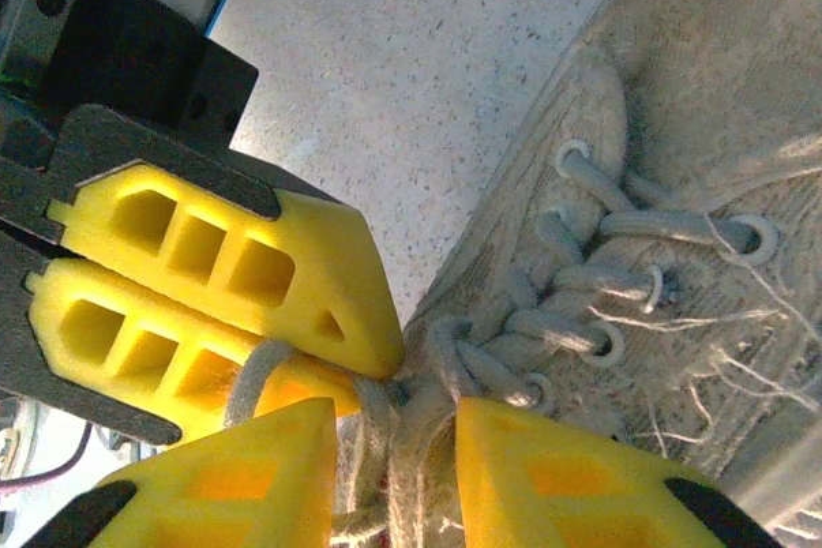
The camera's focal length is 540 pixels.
What would it take, sideways and vertically, for the arm to point at the worn beige fabric sneaker seen at [653, 323] in metres? Use a full sentence.
Aligning the claw with the worn beige fabric sneaker seen at [653, 323] in the gripper's own frame takes 0.04m to the right and 0.02m up.
From the camera, how far is the worn beige fabric sneaker seen at [653, 323] in metres? Use a full sentence.
From the viewpoint of this photo, the worn beige fabric sneaker seen at [653, 323] is 0.09m away.
